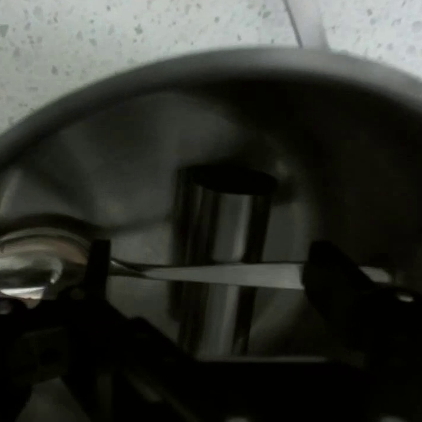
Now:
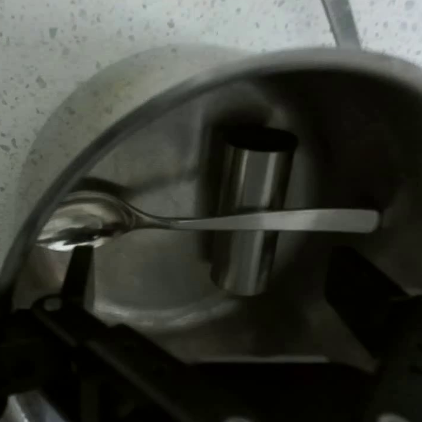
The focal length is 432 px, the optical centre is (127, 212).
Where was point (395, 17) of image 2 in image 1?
[401, 39]
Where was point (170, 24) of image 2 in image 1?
[138, 30]
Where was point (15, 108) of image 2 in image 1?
out of view
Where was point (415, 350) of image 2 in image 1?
on the gripper
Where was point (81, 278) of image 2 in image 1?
on the gripper
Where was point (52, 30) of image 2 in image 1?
[3, 27]
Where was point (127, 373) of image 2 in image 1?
on the gripper
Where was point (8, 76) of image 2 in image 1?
out of view
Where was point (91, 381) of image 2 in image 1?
on the gripper
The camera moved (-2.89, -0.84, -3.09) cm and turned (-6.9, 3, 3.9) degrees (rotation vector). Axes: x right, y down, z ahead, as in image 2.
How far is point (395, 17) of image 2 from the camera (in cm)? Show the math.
In image 1: (401, 39)
Lens distortion: small
With the camera's turn undone = (401, 39) rotated by (6.9, -3, -3.9) degrees = (371, -37)
Parallax in y = -37 − 17 = -54 px
Pixels from centre = -37 − 212 = -249 px
Depth = (focal length × move down − pixels from centre × move ahead) ÷ parallax = (432 × (-0.84) − (-249) × (-3.09)) ÷ (-54) = (-362.88 − 769.41) ÷ (-54) = -1132.29 ÷ (-54) = 21.0 cm
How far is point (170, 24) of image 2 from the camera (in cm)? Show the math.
In image 1: (138, 30)
Lens distortion: small
With the camera's turn undone = (138, 30) rotated by (6.9, -3, -3.9) degrees = (100, -35)
Parallax in x = 100 − 170 = -70 px
Pixels from centre = 100 − 127 = -27 px
Depth = (focal length × move right − pixels from centre × move ahead) ÷ parallax = (432 × (-2.89) − (-27) × (-3.09)) ÷ (-70) = (-1248.48 − 83.43) ÷ (-70) = -1331.91 ÷ (-70) = 19.0 cm
